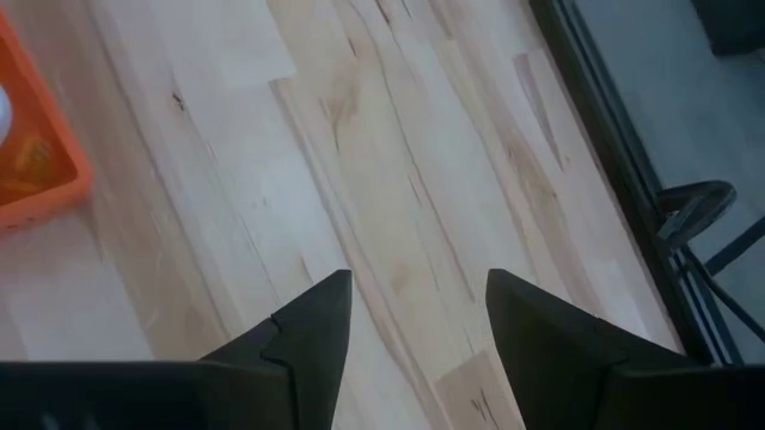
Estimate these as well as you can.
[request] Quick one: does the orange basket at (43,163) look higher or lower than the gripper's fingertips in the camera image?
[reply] Higher
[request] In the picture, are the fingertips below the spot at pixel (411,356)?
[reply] No
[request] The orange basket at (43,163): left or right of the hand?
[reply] Left
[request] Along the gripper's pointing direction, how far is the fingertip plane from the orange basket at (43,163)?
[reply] Approx. 0.050 metres
